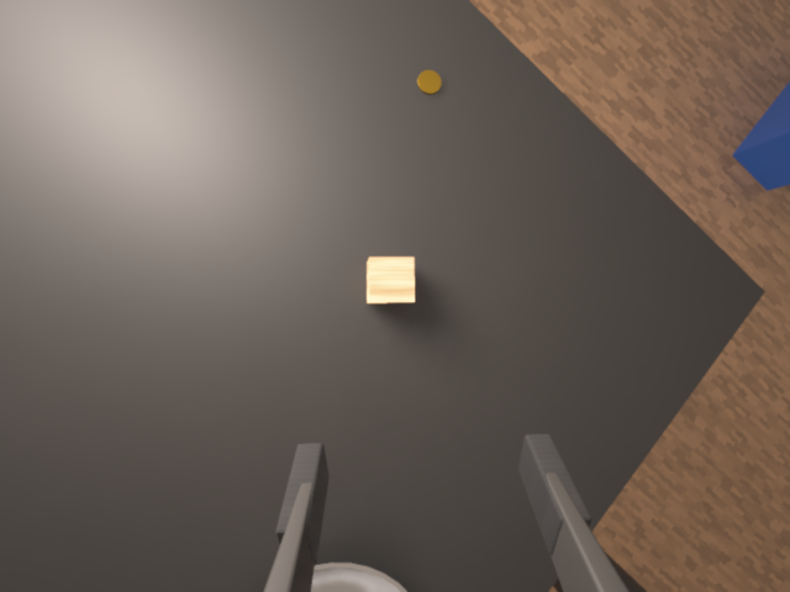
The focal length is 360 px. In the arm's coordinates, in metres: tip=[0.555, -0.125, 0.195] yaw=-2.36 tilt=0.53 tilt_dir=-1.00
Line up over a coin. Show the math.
Coin: at (428, 82)
Spot straight below the gripper: (387, 385)
Offset right in the image ≈ 0.041 m
Offset up in the image ≈ 0.227 m
Image right, in the arm's axes = (cos(yaw), sin(yaw)) = (cos(-2.36), sin(-2.36)) = (-0.710, -0.704)
Image up, in the arm's axes = (-sin(yaw), cos(yaw)) = (0.704, -0.710)
Move = offset right × image right + offset up × image up = 0.041 × (-0.710, -0.704) + 0.227 × (0.704, -0.710) = (0.131, -0.190) m
Target = tip + move = (0.555, -0.125) + (0.131, -0.190) = (0.686, -0.315) m
Length of the move = √(0.131² + (-0.190)²) = 0.231 m
Already lined up (within 0.02 m)? 0.231 ≥ 0.02, so no
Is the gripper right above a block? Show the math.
Block: at (390, 280)
Spot straight below the gripper: (387, 385)
Offset right in the image ≈ 0.002 m
Offset up in the image ≈ 0.074 m
Image right, in the arm's axes = (cos(yaw), sin(yaw)) = (cos(-2.36), sin(-2.36)) = (-0.710, -0.704)
Image up, in the arm's axes = (-sin(yaw), cos(yaw)) = (0.704, -0.710)
Move = offset right × image right + offset up × image up = 0.002 × (-0.710, -0.704) + 0.074 × (0.704, -0.710) = (0.051, -0.054) m
Target = tip + move = (0.555, -0.125) + (0.051, -0.054) = (0.606, -0.179) m
Length of the move = √(0.051² + (-0.054)²) = 0.074 m
Lined up (within 0.02 m)? 0.074 ≥ 0.02, so no
